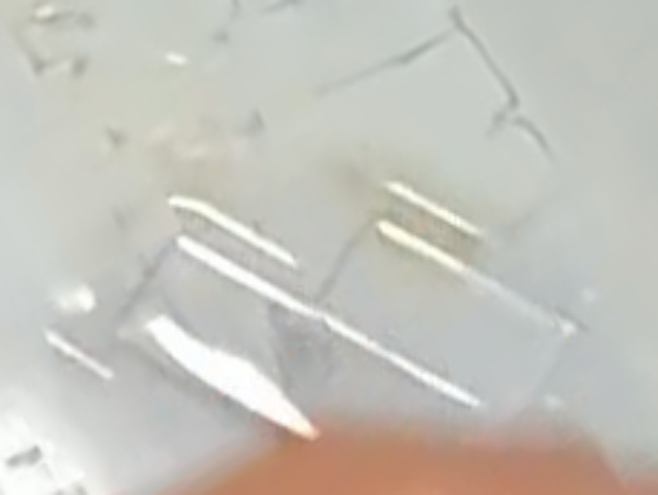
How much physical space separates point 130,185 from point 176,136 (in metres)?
0.015

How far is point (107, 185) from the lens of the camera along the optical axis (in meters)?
0.466

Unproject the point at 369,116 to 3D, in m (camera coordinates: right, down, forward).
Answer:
(0.009, -0.029, 0.471)

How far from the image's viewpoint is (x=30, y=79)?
47.2 centimetres

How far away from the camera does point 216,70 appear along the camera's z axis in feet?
1.562

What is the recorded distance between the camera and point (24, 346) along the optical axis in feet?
1.483

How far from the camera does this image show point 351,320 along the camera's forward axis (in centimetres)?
45.3

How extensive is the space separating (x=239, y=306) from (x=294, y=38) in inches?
2.54

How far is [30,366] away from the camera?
17.71 inches

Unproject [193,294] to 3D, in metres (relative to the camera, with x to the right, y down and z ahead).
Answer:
(-0.028, 0.010, 0.455)

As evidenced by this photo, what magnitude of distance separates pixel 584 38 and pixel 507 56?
0.018 m

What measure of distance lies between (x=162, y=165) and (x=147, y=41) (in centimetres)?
3.0

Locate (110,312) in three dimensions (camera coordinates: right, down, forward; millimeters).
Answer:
(-46, 14, 454)

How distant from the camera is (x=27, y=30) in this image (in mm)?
476

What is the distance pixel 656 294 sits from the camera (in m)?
0.456

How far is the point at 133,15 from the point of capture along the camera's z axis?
1.576ft
